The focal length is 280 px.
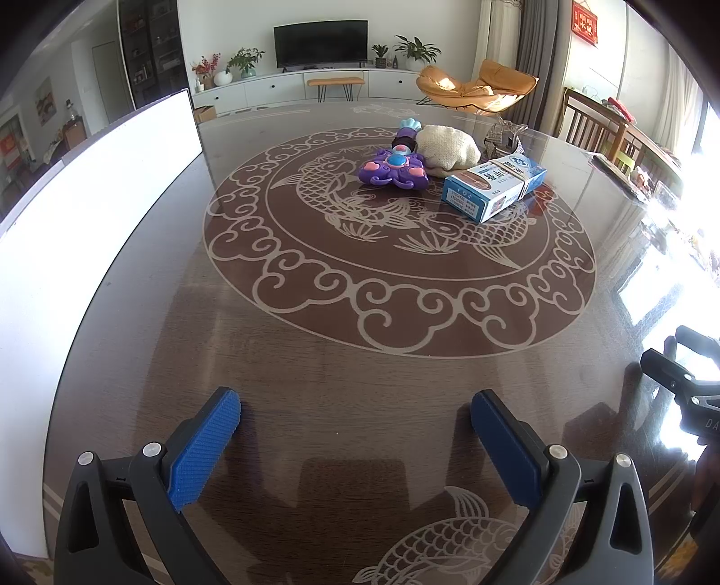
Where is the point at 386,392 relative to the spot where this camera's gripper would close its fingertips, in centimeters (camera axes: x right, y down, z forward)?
(1.5, 0.0, -1.5)

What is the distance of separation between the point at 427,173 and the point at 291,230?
0.449 feet

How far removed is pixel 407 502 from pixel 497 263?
14.9 centimetres

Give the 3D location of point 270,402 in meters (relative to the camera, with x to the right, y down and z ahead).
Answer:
(-0.036, 0.039, 0.113)

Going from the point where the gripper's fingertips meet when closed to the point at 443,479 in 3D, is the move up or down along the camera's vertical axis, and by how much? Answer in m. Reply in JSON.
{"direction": "down", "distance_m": 0.032}

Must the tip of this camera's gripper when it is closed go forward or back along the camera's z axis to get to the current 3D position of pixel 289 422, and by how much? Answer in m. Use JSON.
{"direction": "back", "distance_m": 0.023}

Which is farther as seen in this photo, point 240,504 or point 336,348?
point 336,348

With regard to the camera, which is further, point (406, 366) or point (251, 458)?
point (406, 366)

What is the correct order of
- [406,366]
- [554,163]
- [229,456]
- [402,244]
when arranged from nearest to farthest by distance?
1. [229,456]
2. [406,366]
3. [402,244]
4. [554,163]

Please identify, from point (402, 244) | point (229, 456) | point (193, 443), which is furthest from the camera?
point (402, 244)

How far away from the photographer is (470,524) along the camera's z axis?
8.0 centimetres

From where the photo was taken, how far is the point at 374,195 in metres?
0.20

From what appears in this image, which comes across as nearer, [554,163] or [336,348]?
[336,348]

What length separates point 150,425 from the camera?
0.10 m

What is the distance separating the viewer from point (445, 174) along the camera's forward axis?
0.21 meters

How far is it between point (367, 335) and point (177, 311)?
0.11 metres

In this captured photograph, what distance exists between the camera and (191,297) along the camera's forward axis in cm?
14.7

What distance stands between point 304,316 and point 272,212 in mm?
100

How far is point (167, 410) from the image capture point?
0.11m

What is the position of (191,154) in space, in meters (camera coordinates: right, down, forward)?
(-0.206, -0.203, 0.270)

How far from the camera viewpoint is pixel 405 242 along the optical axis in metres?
0.17

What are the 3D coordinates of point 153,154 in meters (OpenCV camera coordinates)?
(-0.206, -0.164, 0.196)

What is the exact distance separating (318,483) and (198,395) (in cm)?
6.8

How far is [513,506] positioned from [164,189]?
382mm

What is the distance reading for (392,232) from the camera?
6.94 inches

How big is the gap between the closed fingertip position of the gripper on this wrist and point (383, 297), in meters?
0.05

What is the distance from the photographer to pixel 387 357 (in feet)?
0.41
